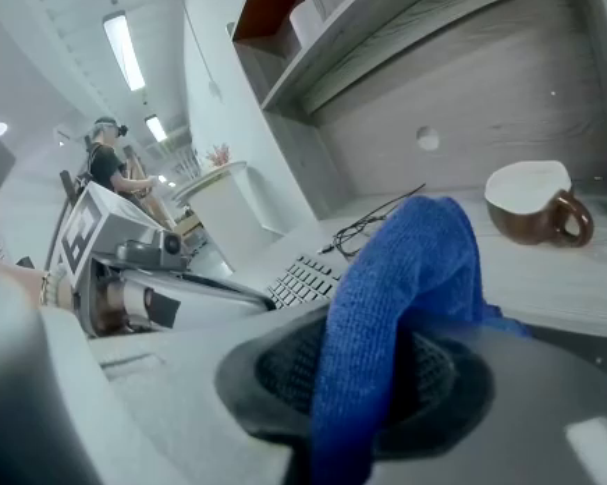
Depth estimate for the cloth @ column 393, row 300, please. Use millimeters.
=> 76 millimetres
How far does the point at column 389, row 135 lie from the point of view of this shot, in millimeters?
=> 381 millimetres
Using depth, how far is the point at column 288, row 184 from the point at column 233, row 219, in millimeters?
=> 387 millimetres
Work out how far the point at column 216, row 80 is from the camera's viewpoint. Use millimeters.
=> 1153 millimetres
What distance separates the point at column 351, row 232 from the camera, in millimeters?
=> 416 millimetres
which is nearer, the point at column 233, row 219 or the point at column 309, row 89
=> The point at column 309, row 89
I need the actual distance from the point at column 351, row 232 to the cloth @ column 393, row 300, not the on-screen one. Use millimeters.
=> 348 millimetres
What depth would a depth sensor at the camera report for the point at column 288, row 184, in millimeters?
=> 1108 millimetres
